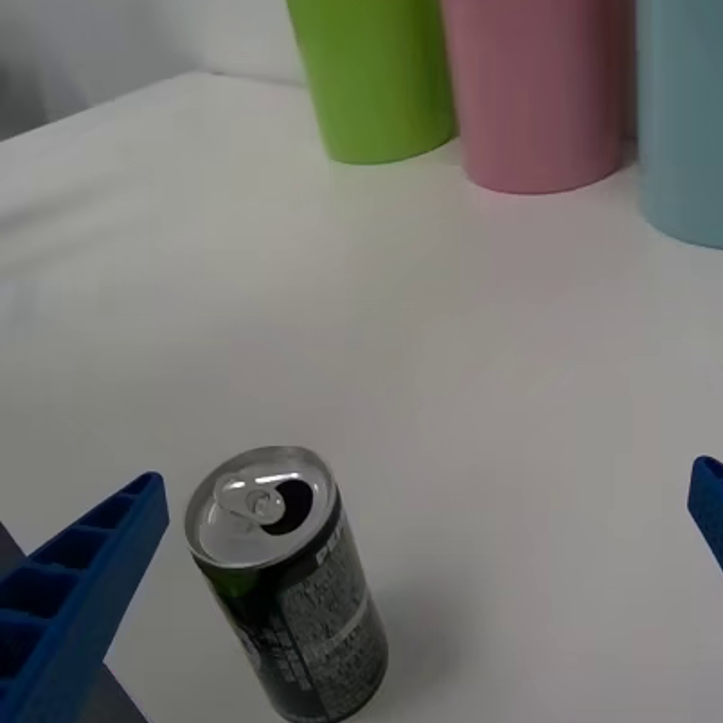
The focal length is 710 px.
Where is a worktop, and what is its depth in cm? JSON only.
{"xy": [452, 299], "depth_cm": 51.0}
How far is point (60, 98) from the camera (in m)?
1.600
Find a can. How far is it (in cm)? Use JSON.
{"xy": [290, 587], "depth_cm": 23.1}
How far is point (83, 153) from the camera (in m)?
0.910
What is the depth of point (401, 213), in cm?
63.7
